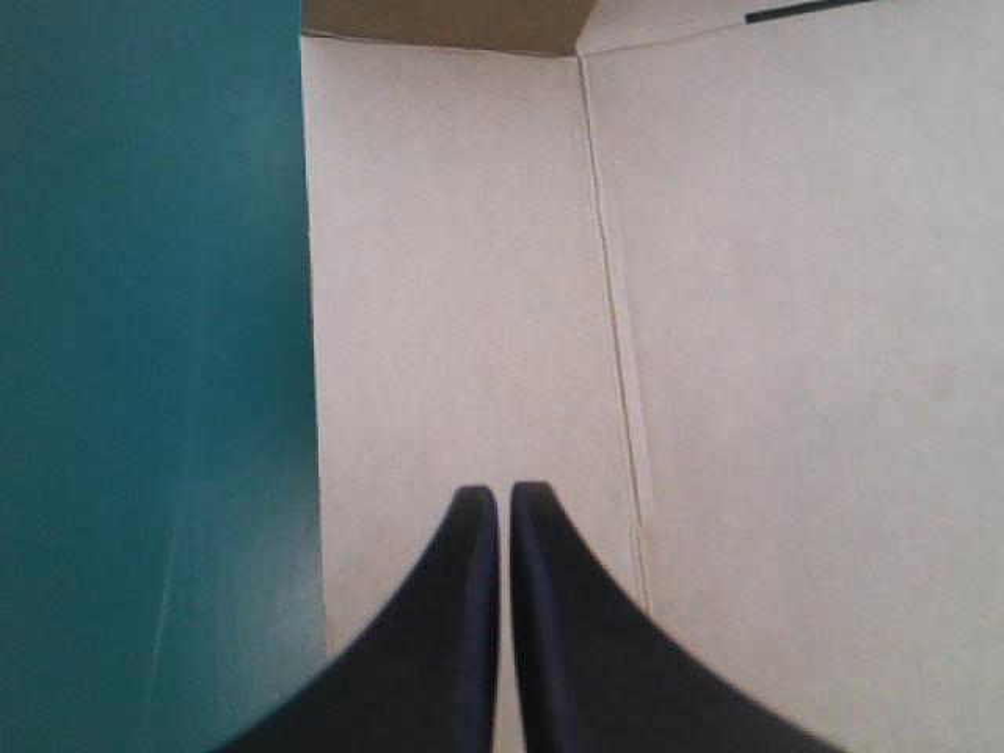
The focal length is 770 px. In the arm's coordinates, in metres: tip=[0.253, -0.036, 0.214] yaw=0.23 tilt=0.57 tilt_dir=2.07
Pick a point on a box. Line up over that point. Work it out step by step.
Box: pixel (455, 314)
Where the gripper would land: (575, 509)
Offset right in the picture ≈ -0.040 m
Offset up in the picture ≈ 0.069 m
Picture right, in the arm's axes = (cos(yaw), sin(yaw)) = (cos(0.23), sin(0.23)) = (0.974, 0.228)
Picture up, in the arm's axes = (-sin(yaw), cos(yaw)) = (-0.228, 0.974)
Move = offset right × picture right + offset up × picture up = -0.040 × (0.974, 0.228) + 0.069 × (-0.228, 0.974) = (-0.055, 0.058) m
Target = tip + move = (0.253, -0.036) + (-0.055, 0.058) = (0.198, 0.022) m
Distance to move = √((-0.055)² + 0.058²) = 0.080 m
Lined up before the move (within 0.02 m)? 0.080 ≥ 0.02, so no
